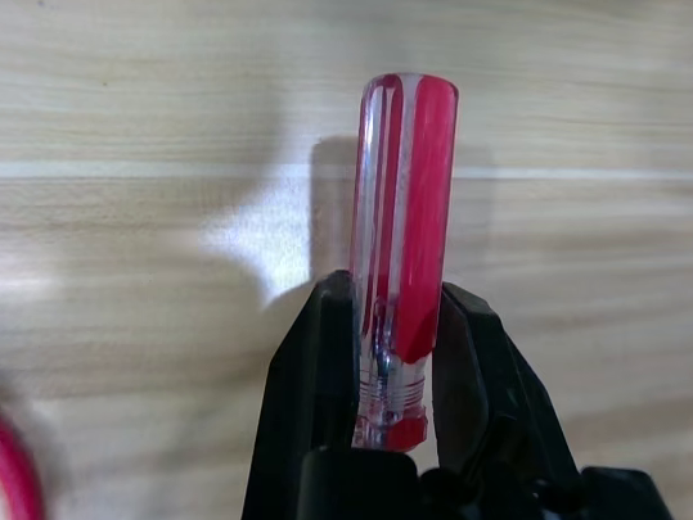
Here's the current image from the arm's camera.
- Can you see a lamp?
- No
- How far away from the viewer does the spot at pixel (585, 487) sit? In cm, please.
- Seen from the camera, the spot at pixel (585, 487) lies at a depth of 6.3 centimeters.
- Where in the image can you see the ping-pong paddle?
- I'd need a view that shows the ping-pong paddle, and this one doesn't.
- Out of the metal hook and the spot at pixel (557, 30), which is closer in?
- This image doesn't seem to have a metal hook in it.
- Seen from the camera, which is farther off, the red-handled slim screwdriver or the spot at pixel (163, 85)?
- Looking at the red-handled slim screwdriver and the spot at pixel (163, 85), the one further back is the spot at pixel (163, 85).
